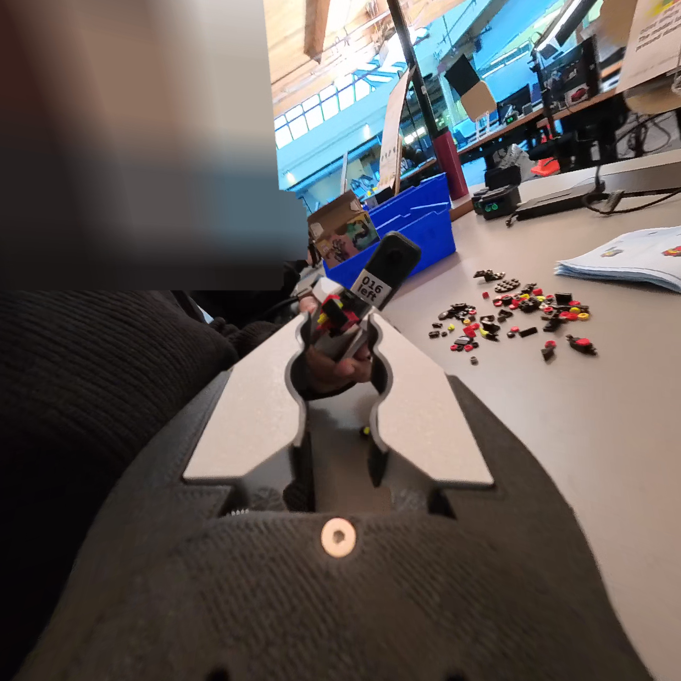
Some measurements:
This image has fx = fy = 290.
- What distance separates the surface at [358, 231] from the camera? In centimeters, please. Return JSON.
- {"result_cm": 66.6}
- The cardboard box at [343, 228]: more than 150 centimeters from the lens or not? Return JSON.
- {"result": false}
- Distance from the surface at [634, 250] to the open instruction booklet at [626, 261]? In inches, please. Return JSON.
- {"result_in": 1.1}
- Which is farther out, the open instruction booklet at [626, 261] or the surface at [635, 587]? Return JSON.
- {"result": "open instruction booklet at [626, 261]"}
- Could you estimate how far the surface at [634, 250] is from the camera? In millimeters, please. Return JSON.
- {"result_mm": 309}
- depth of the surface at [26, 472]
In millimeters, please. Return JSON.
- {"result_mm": 126}
